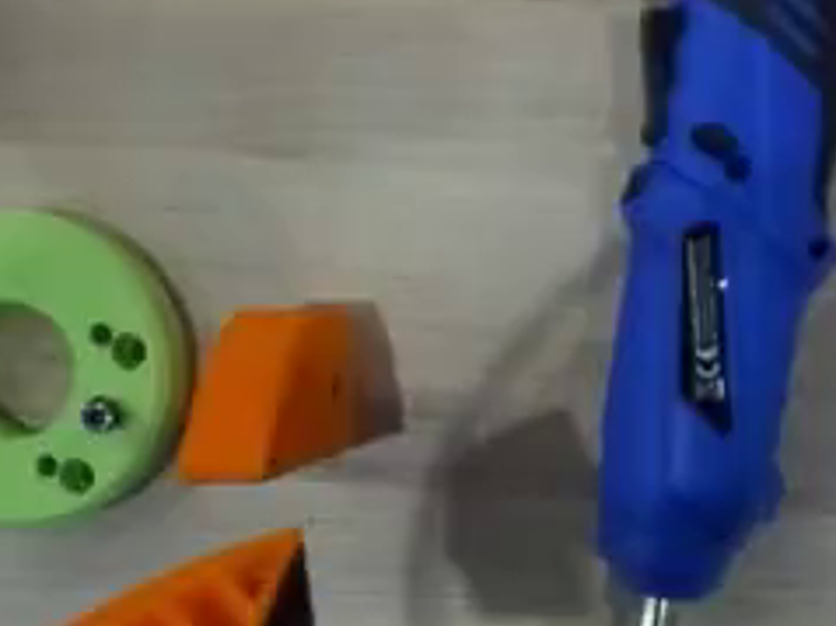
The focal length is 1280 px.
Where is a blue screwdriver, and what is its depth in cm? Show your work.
Location: (753, 29)
Endpoints: (627, 267), (815, 285)
Span in pixels = √((815 − 627)² + (285 − 267)²) = 189 px
True span ≈ 4.8 cm
Distance from the camera = focal length × true span ÷ span in pixels = 1280 × 4.8 ÷ 189 = 32.5 cm
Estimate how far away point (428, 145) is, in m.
0.358
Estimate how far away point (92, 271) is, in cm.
34.8
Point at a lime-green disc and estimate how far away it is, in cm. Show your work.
Location: (8, 473)
Endpoints: (22, 211), (22, 522)
Span in pixels = 522 − 211 = 311 px
True span ≈ 8.6 cm
Distance from the camera = focal length × true span ÷ span in pixels = 1280 × 8.6 ÷ 311 = 35.4 cm
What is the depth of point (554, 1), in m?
0.351
